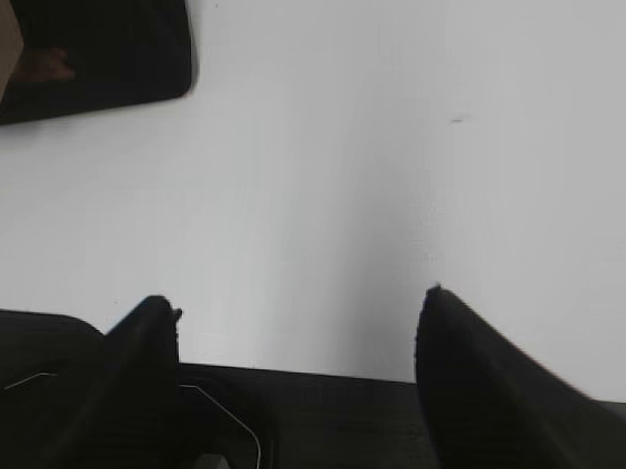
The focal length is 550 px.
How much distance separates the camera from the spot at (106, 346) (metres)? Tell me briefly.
Around 0.094 meters.
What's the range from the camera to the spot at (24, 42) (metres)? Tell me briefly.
The depth is 0.303 meters.
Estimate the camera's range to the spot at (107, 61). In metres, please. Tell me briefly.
Depth: 0.335 meters.
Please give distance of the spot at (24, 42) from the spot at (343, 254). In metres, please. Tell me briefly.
~0.232 meters
